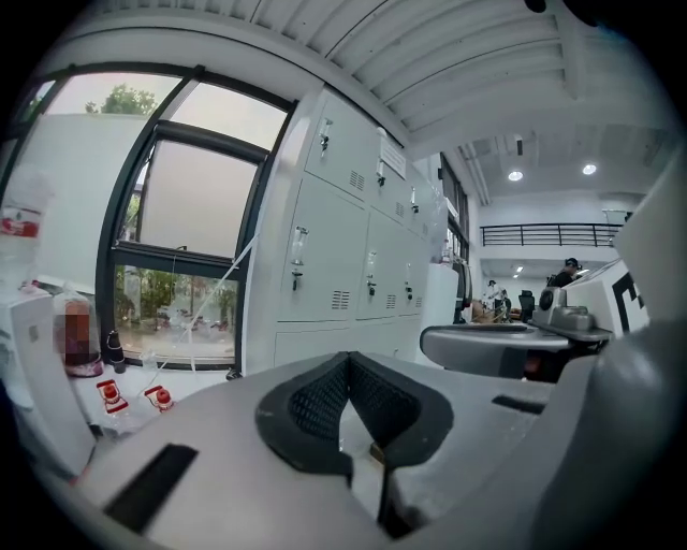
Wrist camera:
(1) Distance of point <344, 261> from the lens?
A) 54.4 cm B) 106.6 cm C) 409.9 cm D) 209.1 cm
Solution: A) 54.4 cm
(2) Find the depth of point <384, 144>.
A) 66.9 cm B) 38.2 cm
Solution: A) 66.9 cm
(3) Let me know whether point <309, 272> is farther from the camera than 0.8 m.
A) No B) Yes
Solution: A) No
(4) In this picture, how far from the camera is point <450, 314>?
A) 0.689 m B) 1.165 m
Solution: B) 1.165 m
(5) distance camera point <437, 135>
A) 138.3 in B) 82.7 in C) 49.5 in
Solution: C) 49.5 in
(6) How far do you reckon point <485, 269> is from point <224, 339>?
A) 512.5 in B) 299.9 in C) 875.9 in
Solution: B) 299.9 in
